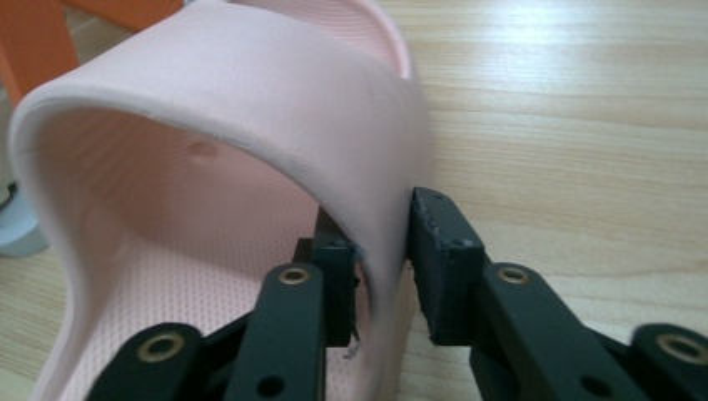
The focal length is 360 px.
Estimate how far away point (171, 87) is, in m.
0.07
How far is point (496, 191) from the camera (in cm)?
14.2
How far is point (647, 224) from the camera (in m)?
0.12
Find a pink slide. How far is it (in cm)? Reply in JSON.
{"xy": [244, 121], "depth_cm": 7.2}
